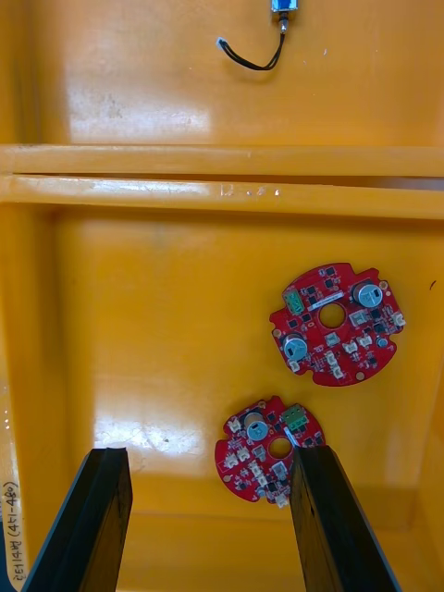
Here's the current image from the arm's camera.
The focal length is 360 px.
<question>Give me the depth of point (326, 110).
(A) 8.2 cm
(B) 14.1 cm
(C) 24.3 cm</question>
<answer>(C)</answer>
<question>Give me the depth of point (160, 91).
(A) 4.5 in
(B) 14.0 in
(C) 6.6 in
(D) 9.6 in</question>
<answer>(D)</answer>
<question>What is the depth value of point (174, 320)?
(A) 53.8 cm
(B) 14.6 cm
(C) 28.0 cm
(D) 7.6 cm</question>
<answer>(C)</answer>
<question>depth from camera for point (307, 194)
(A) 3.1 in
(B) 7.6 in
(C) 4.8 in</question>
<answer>(B)</answer>
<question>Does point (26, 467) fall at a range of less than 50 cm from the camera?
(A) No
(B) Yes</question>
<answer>(B)</answer>
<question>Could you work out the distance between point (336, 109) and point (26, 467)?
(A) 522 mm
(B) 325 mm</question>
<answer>(B)</answer>
